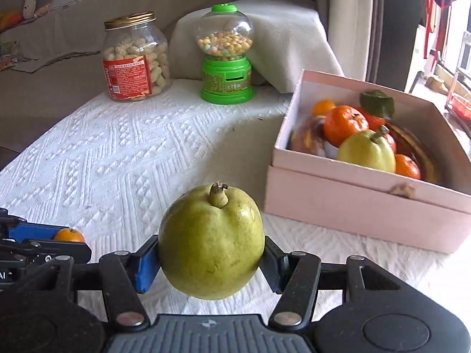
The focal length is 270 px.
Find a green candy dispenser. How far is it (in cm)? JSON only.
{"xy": [224, 35], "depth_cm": 34.0}
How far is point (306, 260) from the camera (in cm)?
9.1
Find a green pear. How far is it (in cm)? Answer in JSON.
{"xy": [210, 232], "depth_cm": 10.2}
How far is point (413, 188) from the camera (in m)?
0.152
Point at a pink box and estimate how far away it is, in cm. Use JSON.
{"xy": [310, 189], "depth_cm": 19.2}
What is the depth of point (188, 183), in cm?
26.3
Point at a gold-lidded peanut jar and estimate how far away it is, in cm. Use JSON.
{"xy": [135, 48], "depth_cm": 37.8}
